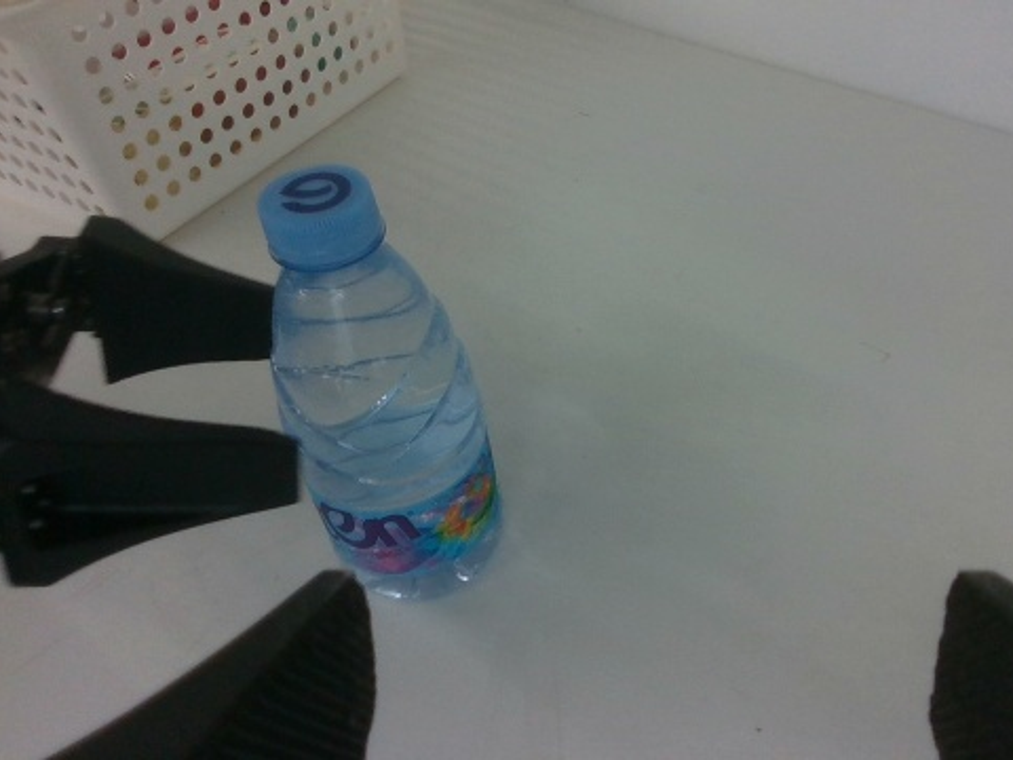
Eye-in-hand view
Q1. The bottle: how wide? No need to be exact. Write numbers in words.
A1. Sixty millimetres

